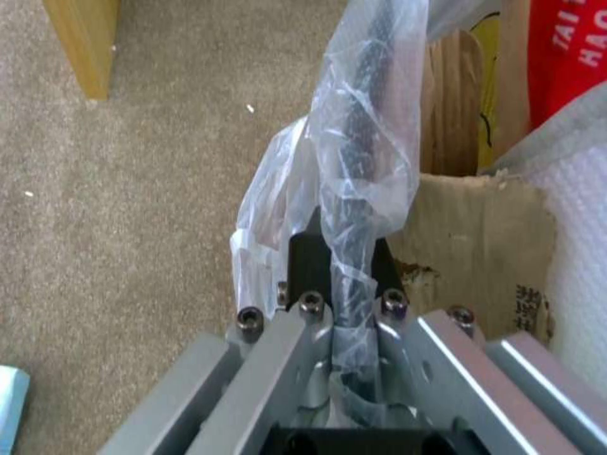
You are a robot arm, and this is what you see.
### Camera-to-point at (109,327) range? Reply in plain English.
Seen from the camera, the point at (109,327) lies at a depth of 31.4 cm.

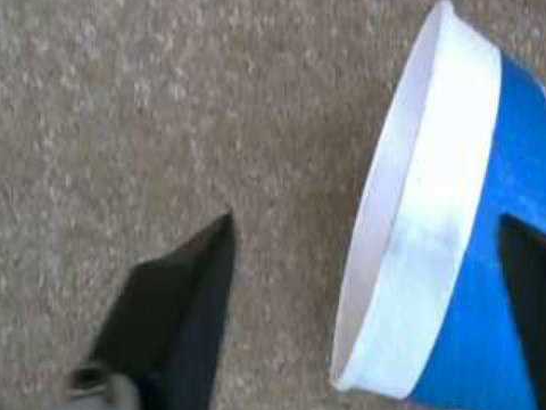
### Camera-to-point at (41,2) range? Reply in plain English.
Seen from the camera, the point at (41,2) lies at a depth of 24.1 cm.

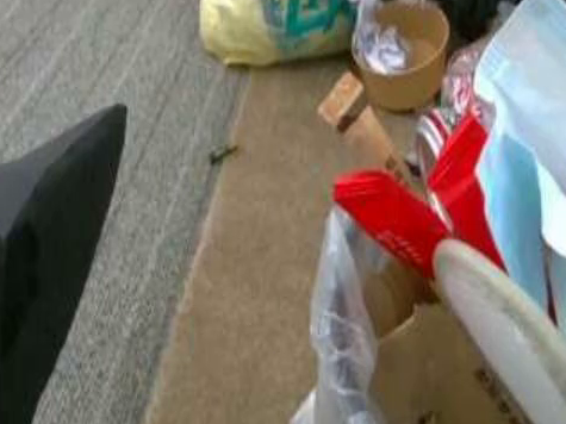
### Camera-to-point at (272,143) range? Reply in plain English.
Seen from the camera, the point at (272,143) lies at a depth of 77.2 cm.

